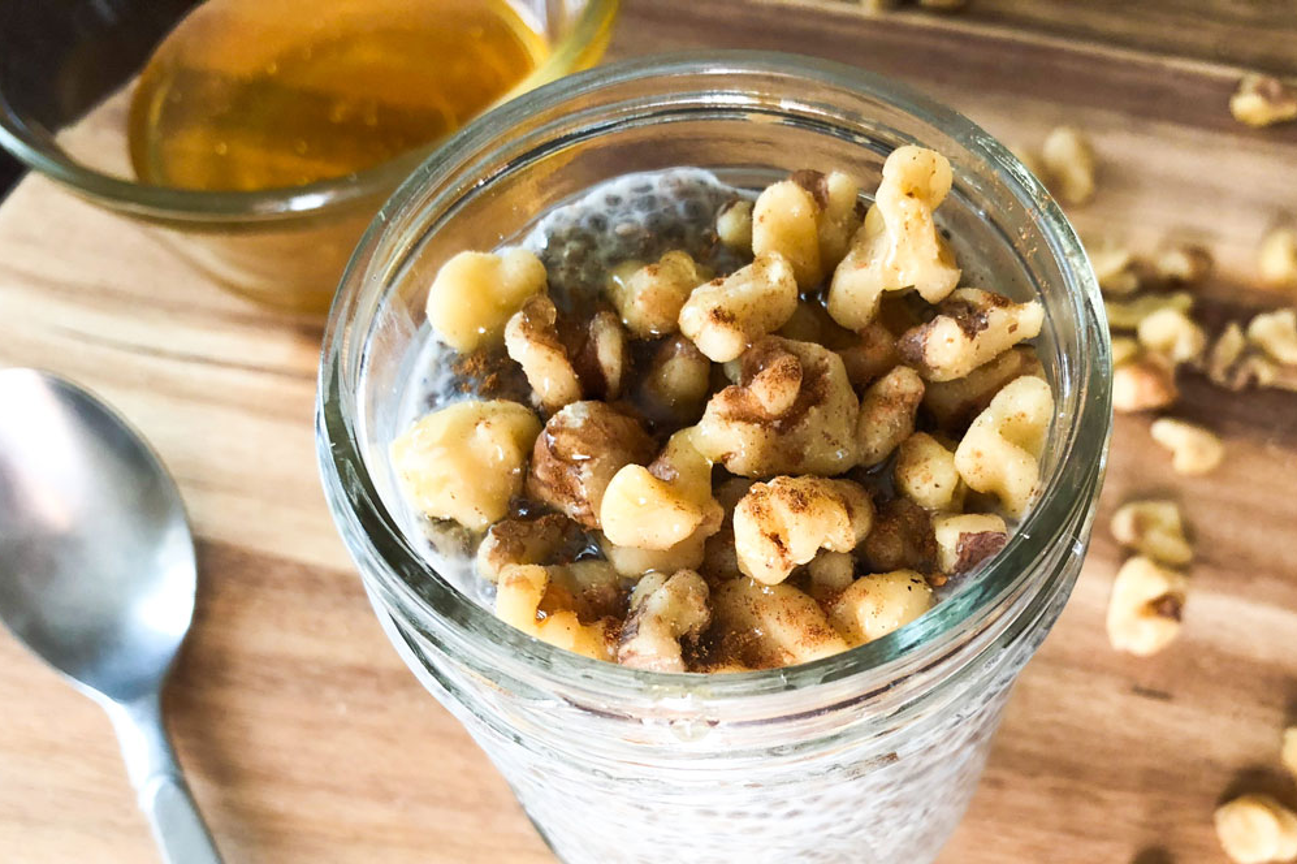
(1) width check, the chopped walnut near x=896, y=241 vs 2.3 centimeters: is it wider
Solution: No
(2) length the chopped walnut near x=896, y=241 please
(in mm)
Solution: The estimated length of the chopped walnut near x=896, y=241 is 18 millimeters.
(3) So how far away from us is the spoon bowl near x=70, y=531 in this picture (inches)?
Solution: From the viewpoint of this photo, the spoon bowl near x=70, y=531 is 10.5 inches away.
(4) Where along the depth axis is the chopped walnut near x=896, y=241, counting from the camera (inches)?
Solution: Along the camera's viewing axis, the chopped walnut near x=896, y=241 is 7.4 inches out.
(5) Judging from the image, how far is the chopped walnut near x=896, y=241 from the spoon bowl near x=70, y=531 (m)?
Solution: distance from the chopped walnut near x=896, y=241 to the spoon bowl near x=70, y=531 is roughly 0.132 meters
